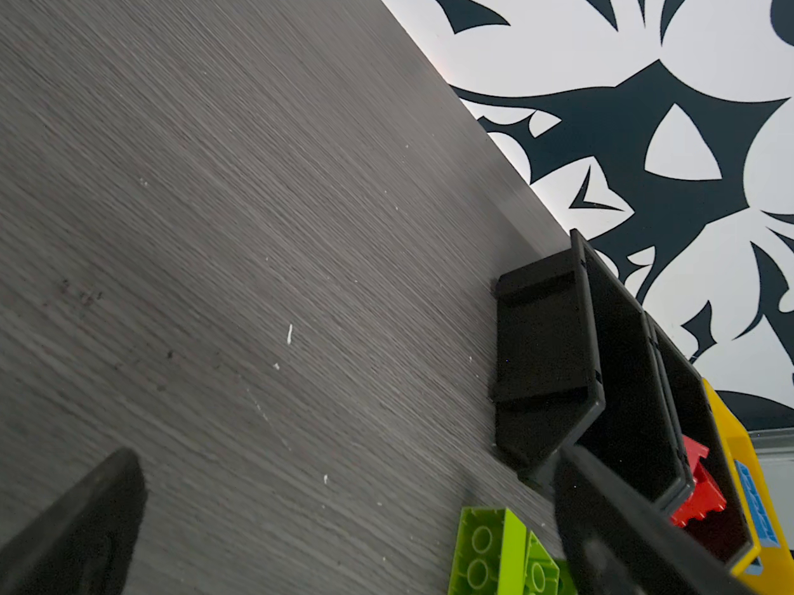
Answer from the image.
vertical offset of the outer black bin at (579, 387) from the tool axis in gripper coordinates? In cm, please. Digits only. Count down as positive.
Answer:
11.4
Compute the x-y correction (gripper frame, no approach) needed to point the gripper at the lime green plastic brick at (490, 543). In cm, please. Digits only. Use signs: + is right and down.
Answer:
[8.3, 15.9]
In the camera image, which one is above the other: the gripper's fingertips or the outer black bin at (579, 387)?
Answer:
the outer black bin at (579, 387)
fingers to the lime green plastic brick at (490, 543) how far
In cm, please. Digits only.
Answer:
19.4
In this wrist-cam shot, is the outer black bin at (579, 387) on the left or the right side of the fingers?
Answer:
right
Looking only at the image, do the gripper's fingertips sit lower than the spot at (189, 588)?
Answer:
no
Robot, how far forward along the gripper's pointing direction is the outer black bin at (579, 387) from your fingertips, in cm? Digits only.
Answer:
13.6
